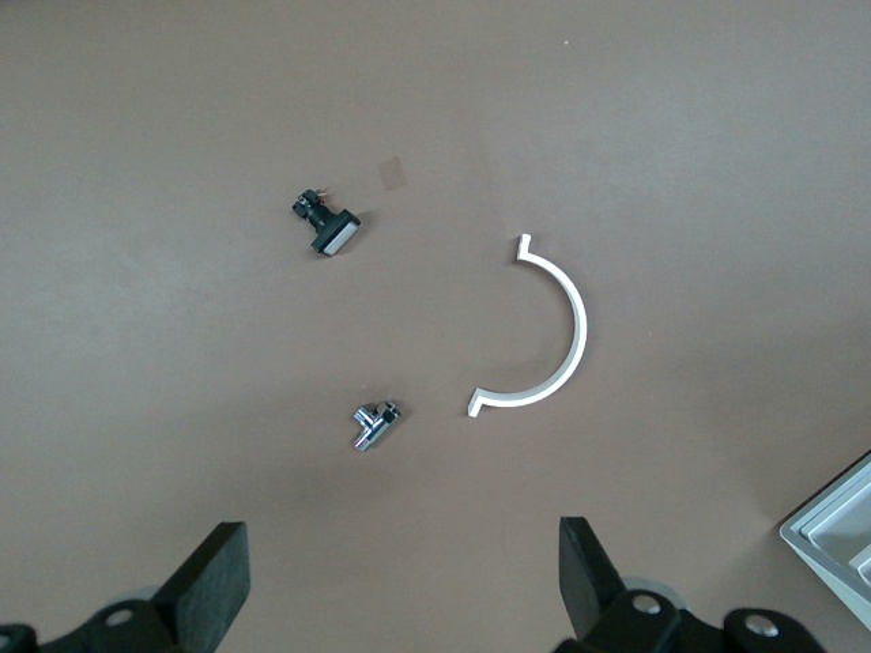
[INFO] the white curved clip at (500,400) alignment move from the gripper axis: right: 0.072 m, down: 0.042 m
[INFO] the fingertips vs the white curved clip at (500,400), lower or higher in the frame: lower
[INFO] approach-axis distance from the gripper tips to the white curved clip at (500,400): 0.380 m
